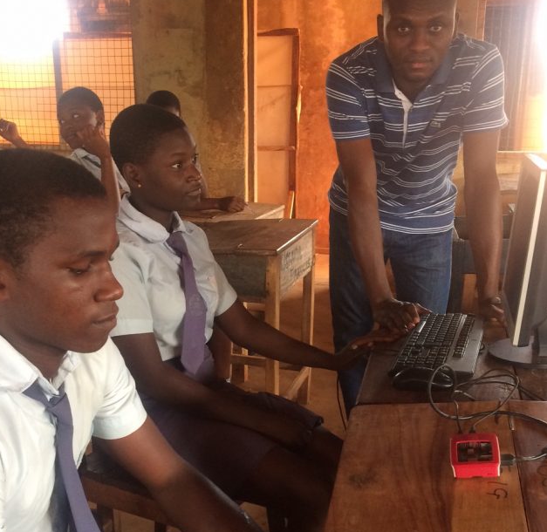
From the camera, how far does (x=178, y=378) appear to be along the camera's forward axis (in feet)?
5.43

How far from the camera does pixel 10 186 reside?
3.13 ft

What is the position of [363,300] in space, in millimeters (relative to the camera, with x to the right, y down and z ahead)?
(284, 109, 2222)

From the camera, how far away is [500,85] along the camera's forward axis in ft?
6.61

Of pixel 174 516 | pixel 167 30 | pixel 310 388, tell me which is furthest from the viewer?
pixel 167 30

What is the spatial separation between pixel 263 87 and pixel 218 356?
4.28 metres

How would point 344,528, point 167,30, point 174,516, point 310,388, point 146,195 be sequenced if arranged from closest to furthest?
1. point 344,528
2. point 174,516
3. point 146,195
4. point 310,388
5. point 167,30

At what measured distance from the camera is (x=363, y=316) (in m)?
2.23

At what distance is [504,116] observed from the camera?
2.09 m

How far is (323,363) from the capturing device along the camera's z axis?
1794 mm

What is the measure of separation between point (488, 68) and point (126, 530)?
6.16ft

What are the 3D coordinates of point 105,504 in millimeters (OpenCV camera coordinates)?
(-341, 483, 1392)

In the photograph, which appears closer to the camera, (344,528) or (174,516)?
(344,528)

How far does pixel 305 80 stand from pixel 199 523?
556cm

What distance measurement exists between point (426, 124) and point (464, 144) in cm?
15

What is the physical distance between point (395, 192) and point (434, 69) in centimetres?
40

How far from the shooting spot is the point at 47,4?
574cm

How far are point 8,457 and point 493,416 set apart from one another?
2.62 feet

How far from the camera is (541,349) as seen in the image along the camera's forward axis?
1.49 metres

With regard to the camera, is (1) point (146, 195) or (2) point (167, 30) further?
(2) point (167, 30)

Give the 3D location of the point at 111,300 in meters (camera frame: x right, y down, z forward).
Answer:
(-0.24, 0.05, 1.03)

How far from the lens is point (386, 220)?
220cm
